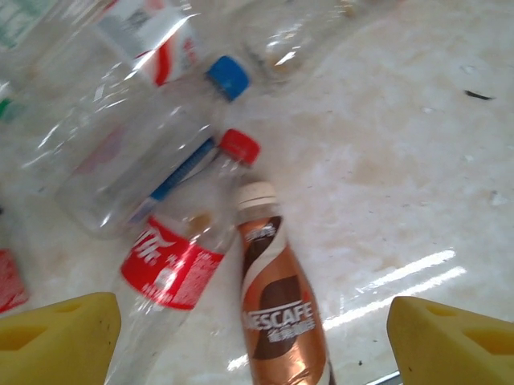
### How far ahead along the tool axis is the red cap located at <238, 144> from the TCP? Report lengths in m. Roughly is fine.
Still 0.15 metres.

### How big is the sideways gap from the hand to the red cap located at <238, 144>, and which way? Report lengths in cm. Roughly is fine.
Approximately 1 centimetre to the left.

